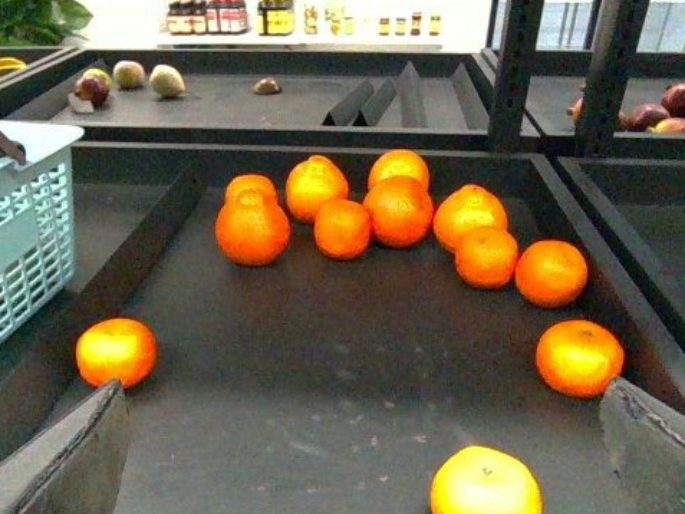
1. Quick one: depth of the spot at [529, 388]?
23.1 inches.
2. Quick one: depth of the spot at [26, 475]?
2.8 inches.
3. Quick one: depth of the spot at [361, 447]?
20.4 inches.
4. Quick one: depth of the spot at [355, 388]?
23.1 inches.
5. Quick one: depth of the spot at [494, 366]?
24.2 inches.
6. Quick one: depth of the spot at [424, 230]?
32.3 inches.
